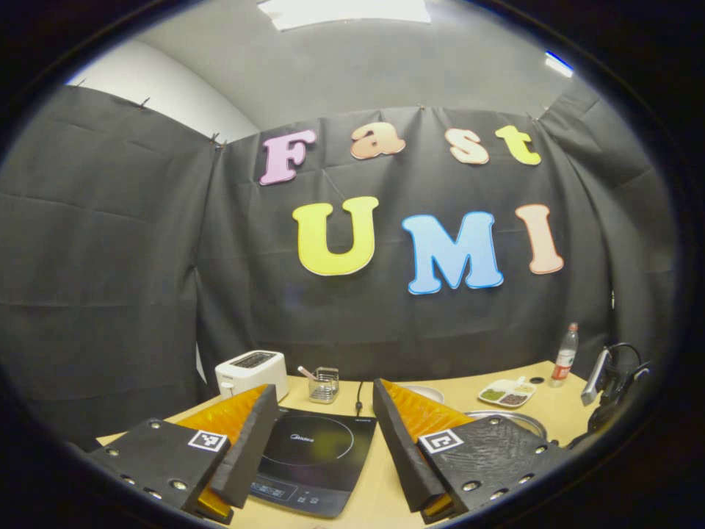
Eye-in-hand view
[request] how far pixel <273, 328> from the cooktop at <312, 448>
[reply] 25.8 inches
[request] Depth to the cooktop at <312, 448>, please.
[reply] 12.9 inches
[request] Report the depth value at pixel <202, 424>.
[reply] 2.9 inches
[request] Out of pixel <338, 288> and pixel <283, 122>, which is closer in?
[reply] pixel <338, 288>
